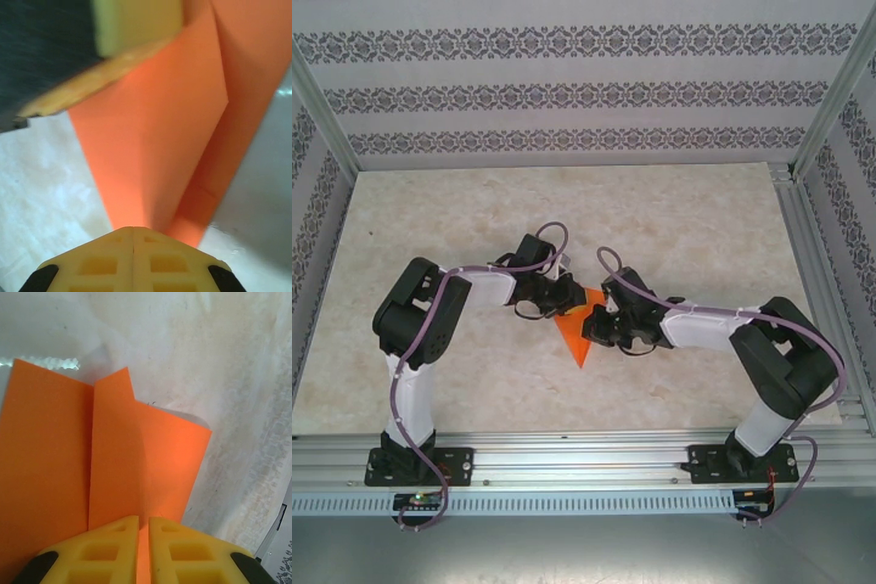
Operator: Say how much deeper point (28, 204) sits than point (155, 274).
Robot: around 14.4 cm
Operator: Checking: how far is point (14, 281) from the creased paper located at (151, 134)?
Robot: around 27.9 cm
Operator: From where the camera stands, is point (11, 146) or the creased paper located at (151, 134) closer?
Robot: the creased paper located at (151, 134)
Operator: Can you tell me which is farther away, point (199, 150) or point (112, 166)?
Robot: point (112, 166)
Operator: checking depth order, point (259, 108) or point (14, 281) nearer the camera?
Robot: point (259, 108)
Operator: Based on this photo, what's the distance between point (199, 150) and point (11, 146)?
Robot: around 17.1 cm
